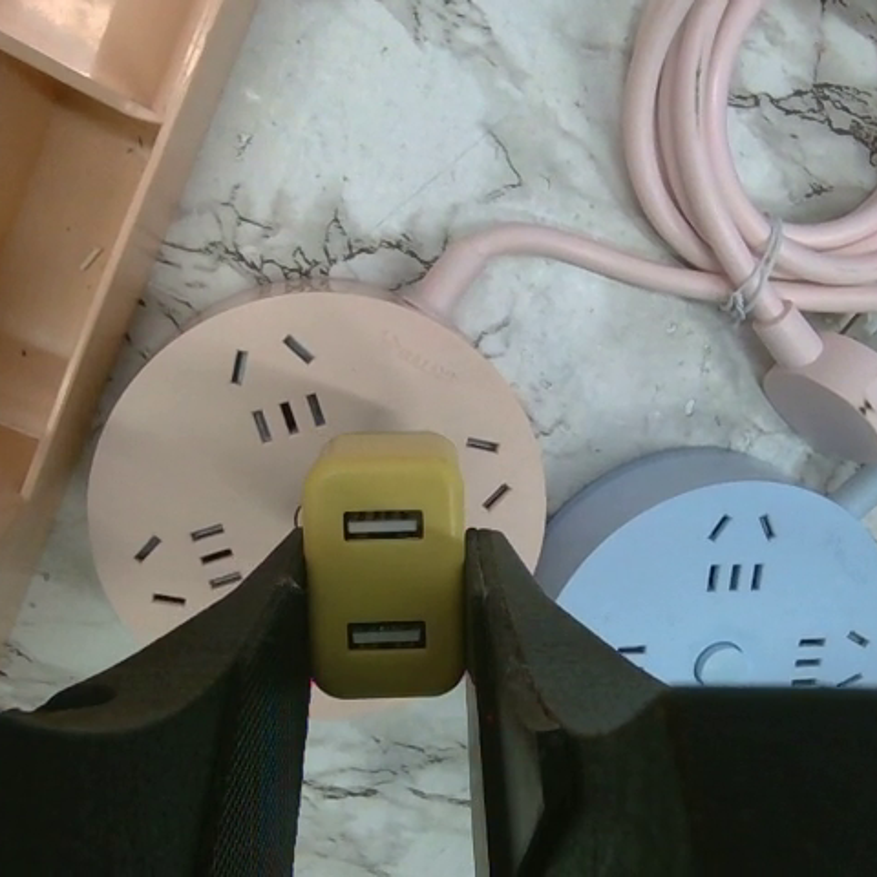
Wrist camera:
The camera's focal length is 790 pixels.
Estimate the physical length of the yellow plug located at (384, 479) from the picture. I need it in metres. 0.043 m
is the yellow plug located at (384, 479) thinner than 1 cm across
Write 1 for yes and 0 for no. 0
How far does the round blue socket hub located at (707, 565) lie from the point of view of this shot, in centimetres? 20.6 cm
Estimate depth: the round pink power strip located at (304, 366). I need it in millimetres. 176 mm
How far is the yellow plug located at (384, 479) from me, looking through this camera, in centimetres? 12.4 cm
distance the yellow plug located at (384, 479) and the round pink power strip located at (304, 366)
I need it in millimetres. 61 mm
